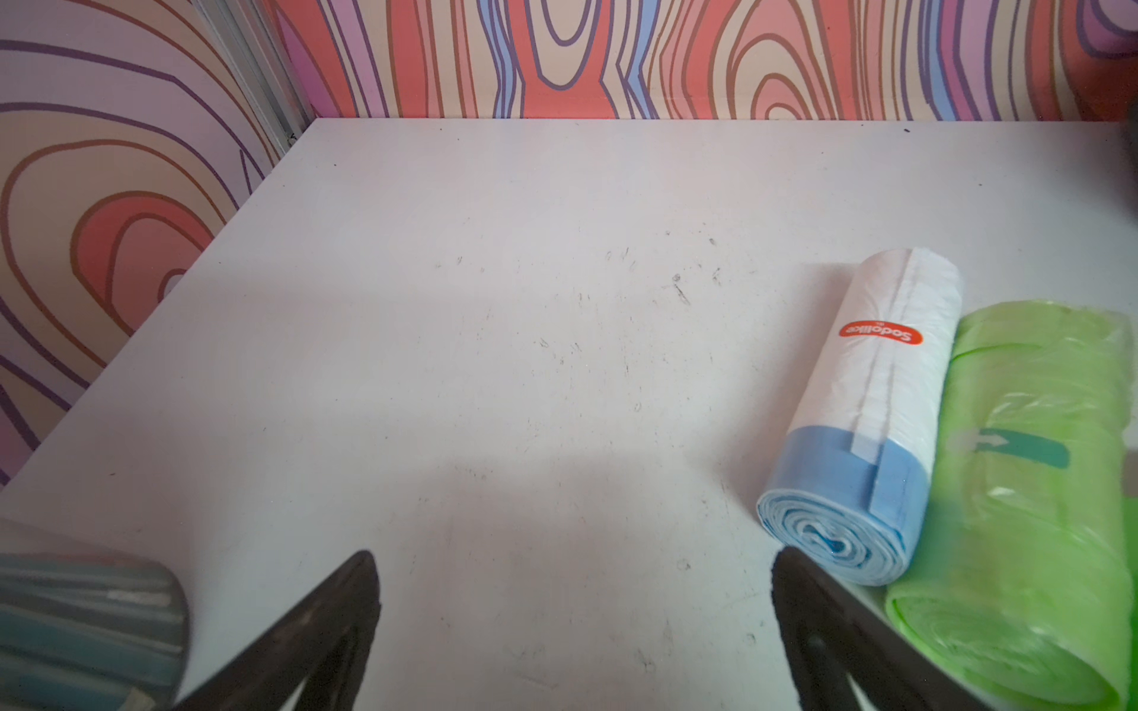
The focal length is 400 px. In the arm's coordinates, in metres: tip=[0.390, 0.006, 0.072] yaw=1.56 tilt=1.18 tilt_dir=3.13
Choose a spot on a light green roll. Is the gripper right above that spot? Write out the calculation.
Light green roll: at (1035, 493)
Where the gripper would land: (570, 620)
Error right in the image ≈ 0.136 m
Error up in the image ≈ 0.022 m
Image right, in the arm's axes = (cos(yaw), sin(yaw)) = (cos(1.56), sin(1.56)) = (0.011, 1.000)
Image up, in the arm's axes = (-sin(yaw), cos(yaw)) = (-1.000, 0.011)
Move = error right × image right + error up × image up = 0.136 × (0.011, 1.000) + 0.022 × (-1.000, 0.011) = (-0.021, 0.136) m
Goal = tip + move = (0.390, 0.006) + (-0.021, 0.136) = (0.369, 0.142) m
Distance to move = √((-0.021)² + 0.136²) = 0.138 m
Lined up (within 0.02 m)? 0.138 ≥ 0.02, so no
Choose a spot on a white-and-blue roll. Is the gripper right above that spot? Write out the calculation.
White-and-blue roll: at (874, 419)
Where the gripper would land: (570, 620)
Error right in the image ≈ 0.104 m
Error up in the image ≈ 0.049 m
Image right, in the arm's axes = (cos(yaw), sin(yaw)) = (cos(1.56), sin(1.56)) = (0.011, 1.000)
Image up, in the arm's axes = (-sin(yaw), cos(yaw)) = (-1.000, 0.011)
Move = error right × image right + error up × image up = 0.104 × (0.011, 1.000) + 0.049 × (-1.000, 0.011) = (-0.048, 0.105) m
Goal = tip + move = (0.390, 0.006) + (-0.048, 0.105) = (0.342, 0.111) m
Distance to move = √((-0.048)² + 0.105²) = 0.115 m
Lined up (within 0.02 m)? 0.115 ≥ 0.02, so no
